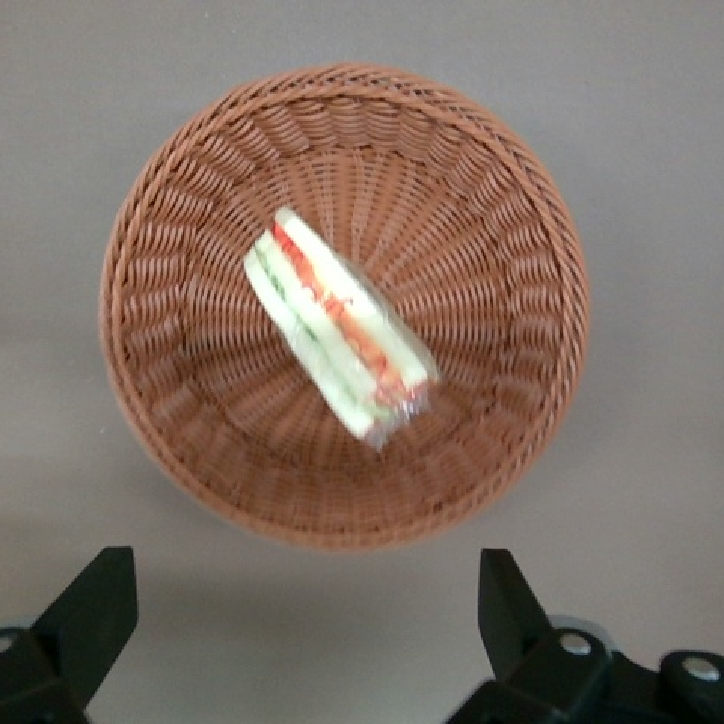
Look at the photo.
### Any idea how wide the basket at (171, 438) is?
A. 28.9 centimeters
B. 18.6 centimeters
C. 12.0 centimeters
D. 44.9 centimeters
A

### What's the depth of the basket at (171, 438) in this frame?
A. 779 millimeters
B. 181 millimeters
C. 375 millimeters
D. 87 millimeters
C

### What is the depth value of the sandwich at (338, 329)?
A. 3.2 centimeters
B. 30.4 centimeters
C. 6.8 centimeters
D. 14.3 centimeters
B

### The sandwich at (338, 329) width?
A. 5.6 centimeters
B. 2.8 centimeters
A

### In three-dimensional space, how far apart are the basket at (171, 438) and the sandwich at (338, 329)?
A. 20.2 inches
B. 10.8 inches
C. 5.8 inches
C

